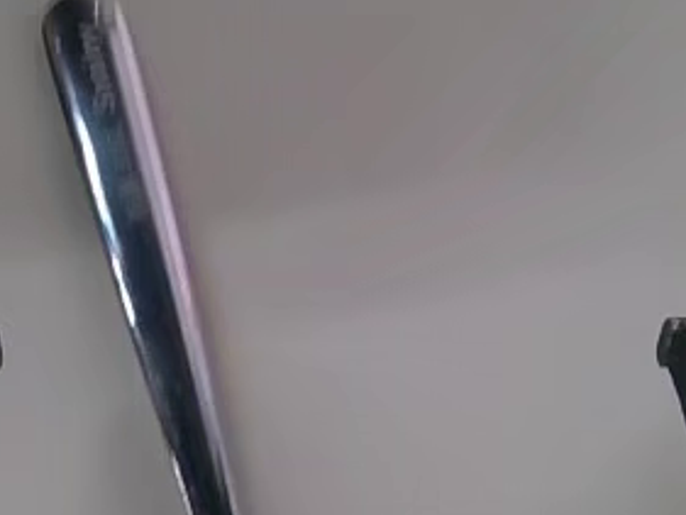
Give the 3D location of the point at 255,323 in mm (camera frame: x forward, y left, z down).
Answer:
(139, 13, 10)

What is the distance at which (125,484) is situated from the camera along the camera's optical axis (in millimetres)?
127

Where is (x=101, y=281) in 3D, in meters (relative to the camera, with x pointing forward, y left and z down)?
(0.133, 0.034, 0.003)

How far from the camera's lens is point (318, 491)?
0.446ft

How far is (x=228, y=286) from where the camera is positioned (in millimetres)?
139

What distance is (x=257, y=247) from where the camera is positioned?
14.2 cm

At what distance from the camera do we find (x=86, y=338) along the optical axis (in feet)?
0.427

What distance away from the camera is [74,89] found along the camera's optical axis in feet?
0.452

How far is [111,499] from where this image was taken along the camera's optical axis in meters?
0.125

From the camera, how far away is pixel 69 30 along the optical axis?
0.456 feet

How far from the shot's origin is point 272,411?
137 millimetres

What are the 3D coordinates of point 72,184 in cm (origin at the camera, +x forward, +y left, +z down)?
(13.5, 3.9, -1.1)
